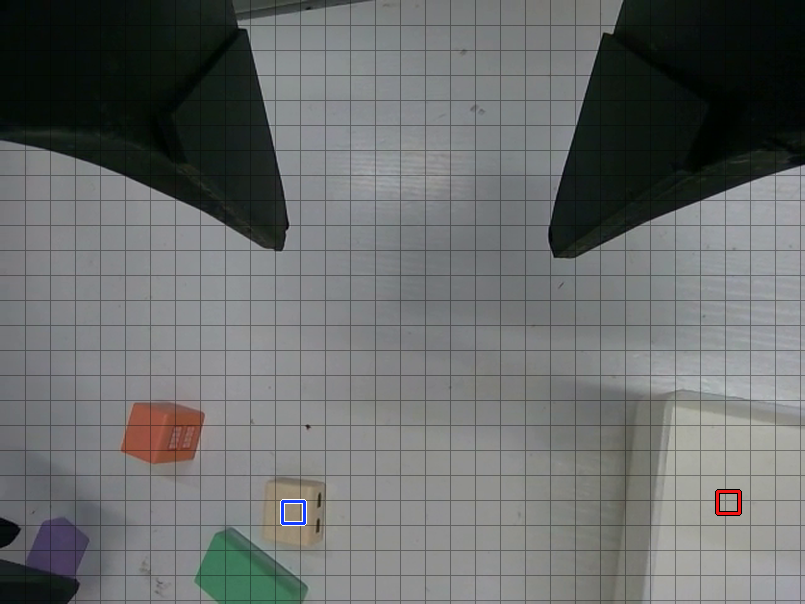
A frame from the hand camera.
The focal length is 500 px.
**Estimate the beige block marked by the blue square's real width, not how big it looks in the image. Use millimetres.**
33 mm

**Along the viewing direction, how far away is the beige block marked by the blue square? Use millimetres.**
255 mm

